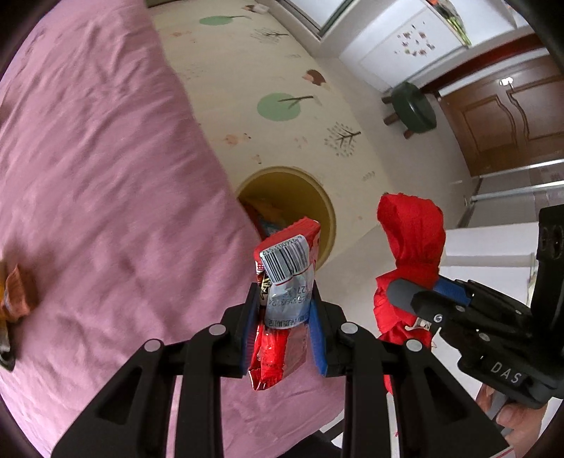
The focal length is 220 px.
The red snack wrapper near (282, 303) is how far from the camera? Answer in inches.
3.7 inches

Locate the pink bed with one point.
(105, 176)

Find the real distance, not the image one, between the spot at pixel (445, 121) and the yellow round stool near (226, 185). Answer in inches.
not in this picture

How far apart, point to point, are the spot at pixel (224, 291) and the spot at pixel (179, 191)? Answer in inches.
4.5 inches

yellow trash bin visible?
yes

